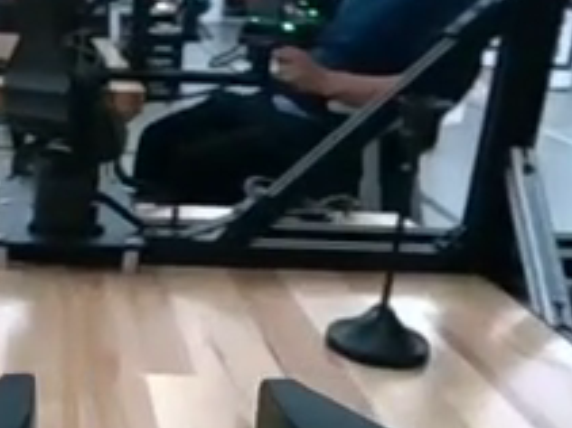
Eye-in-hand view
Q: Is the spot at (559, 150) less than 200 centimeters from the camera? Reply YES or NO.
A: NO.
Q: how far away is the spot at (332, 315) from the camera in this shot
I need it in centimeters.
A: 68.3 centimeters.
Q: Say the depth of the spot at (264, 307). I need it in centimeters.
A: 68.3 centimeters.
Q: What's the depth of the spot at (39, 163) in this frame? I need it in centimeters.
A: 71.3 centimeters.
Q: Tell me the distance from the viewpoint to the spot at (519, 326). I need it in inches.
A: 28.0 inches.
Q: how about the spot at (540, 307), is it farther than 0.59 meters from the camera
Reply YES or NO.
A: YES.
